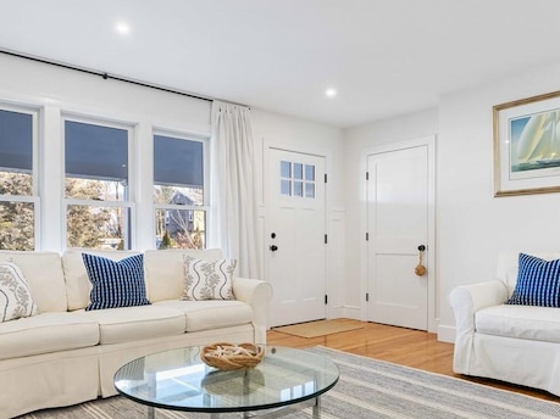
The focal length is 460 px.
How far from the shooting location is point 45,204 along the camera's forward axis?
143 inches

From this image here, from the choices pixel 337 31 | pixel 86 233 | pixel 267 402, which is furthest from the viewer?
pixel 86 233

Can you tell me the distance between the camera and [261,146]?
5.12 metres

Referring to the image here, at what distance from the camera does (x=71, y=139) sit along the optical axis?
392cm

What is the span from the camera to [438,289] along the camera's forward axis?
4.84 meters

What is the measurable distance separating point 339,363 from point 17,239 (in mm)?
2723

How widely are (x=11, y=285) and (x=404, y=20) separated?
3023 millimetres

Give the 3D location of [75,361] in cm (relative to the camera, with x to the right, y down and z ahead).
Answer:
(-123, 91, 270)

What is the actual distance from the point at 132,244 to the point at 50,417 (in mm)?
1845

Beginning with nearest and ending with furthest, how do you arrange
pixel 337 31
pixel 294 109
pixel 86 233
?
pixel 337 31
pixel 86 233
pixel 294 109

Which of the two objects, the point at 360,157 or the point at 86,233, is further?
the point at 360,157

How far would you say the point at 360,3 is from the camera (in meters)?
2.84

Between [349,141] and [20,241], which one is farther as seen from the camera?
[349,141]

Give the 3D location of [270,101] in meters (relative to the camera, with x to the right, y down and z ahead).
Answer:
(-0.10, -1.12, 4.84)

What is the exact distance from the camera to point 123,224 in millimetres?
4149

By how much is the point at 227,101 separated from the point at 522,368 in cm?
355

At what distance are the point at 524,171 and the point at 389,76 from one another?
1426 mm

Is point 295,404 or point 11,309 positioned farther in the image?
point 11,309

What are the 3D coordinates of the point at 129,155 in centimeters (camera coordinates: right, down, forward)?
(-139, -50, 426)

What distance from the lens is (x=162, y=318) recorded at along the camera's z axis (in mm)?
3061

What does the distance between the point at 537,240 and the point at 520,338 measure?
4.07 feet

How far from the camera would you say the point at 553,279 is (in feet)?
10.6

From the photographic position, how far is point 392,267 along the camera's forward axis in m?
5.32
